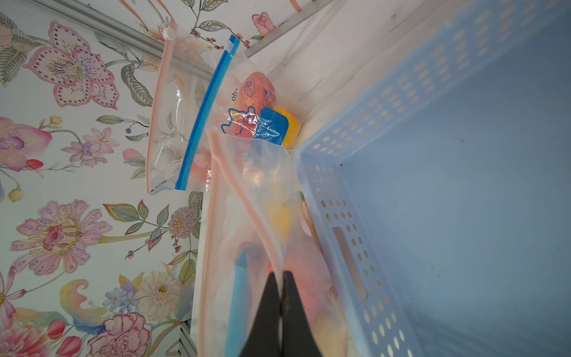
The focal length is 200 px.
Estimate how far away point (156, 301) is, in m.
0.573
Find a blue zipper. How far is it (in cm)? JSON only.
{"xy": [223, 66], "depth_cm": 30.5}
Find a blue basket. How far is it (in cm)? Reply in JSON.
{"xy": [435, 174], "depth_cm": 20.8}
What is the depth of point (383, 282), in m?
0.225
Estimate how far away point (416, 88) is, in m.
0.198
